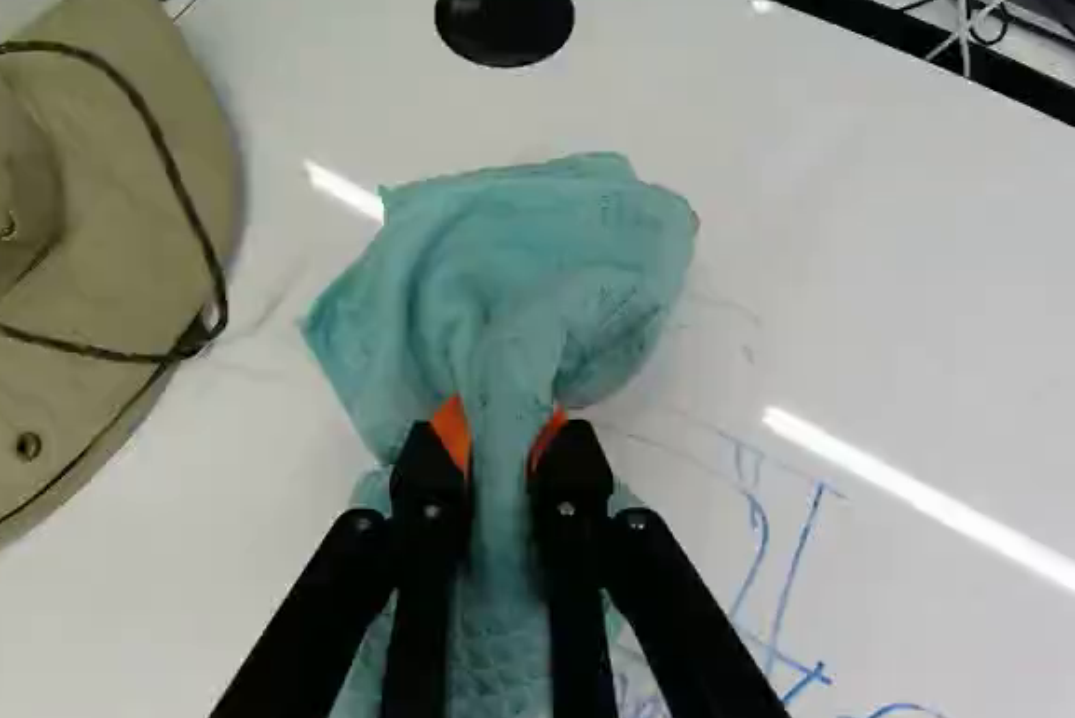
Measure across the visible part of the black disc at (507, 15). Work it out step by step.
True size: about 9.0 cm
Edge pixels: (435, 15), (574, 15)
Size in pixels = 574 - 435 = 139 px
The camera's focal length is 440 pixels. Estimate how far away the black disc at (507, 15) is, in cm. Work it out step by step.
Depth = focal length * true size / size in pixels = 440 * 9.0 / 139 = 28.5 cm
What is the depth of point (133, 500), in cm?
19.8
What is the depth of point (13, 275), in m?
0.201
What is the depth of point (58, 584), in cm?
18.7
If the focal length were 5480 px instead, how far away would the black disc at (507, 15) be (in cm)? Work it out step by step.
Depth = focal length * true size / size in pixels = 5480 * 9.0 / 139 = 354.8 cm
